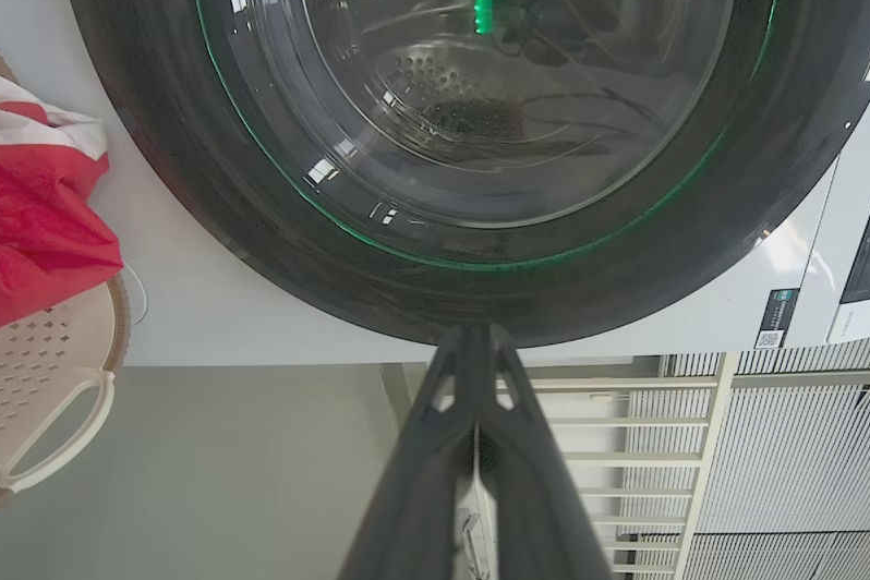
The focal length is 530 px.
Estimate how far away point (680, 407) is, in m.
1.642
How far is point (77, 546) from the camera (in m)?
0.531
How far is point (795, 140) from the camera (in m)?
0.334
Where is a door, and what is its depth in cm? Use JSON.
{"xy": [214, 200], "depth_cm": 38.3}
